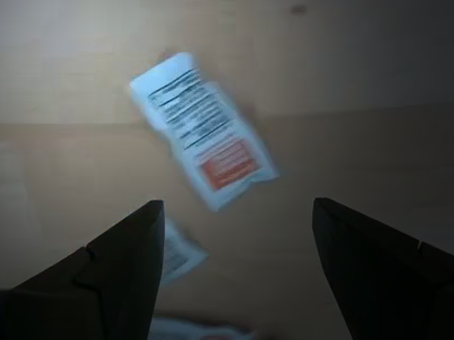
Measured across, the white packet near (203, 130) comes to 2.9 cm.
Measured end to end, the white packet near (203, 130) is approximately 5.9 cm.
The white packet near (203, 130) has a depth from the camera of 13.2 cm.
